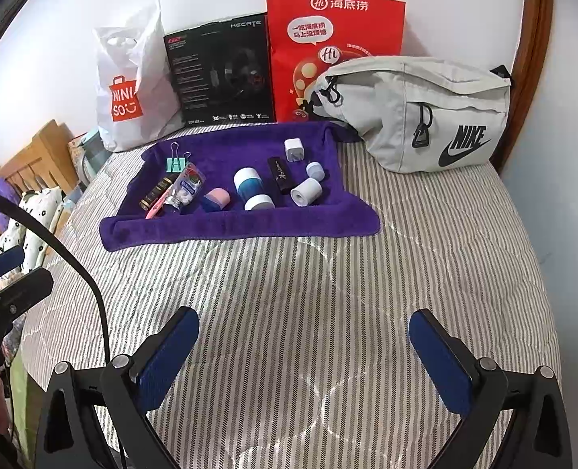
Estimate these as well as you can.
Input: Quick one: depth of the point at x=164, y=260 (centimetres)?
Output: 29.8
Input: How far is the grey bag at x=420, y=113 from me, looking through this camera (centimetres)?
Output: 27.3
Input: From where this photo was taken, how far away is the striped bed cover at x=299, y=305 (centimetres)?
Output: 25.1
